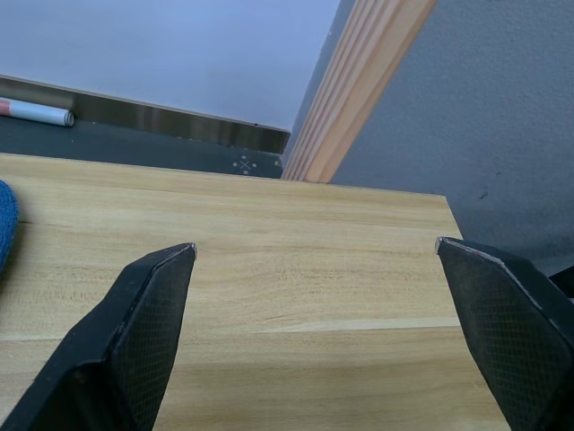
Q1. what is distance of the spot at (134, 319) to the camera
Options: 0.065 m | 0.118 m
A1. 0.065 m

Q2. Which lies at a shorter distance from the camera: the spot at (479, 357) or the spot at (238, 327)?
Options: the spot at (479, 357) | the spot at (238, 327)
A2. the spot at (479, 357)

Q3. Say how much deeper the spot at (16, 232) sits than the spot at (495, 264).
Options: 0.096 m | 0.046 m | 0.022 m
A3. 0.096 m

